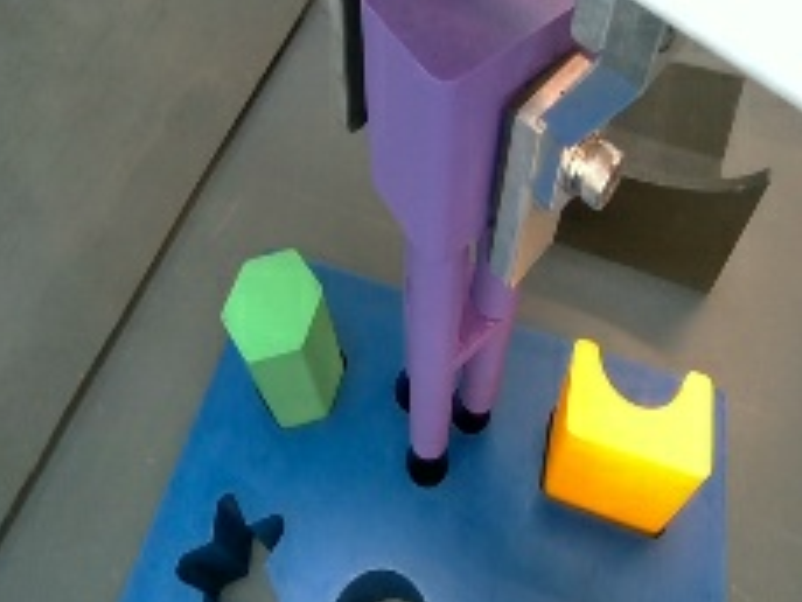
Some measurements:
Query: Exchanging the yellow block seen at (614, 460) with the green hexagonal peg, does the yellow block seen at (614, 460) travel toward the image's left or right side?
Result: left
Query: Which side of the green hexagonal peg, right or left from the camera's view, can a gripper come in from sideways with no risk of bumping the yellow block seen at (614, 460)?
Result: left
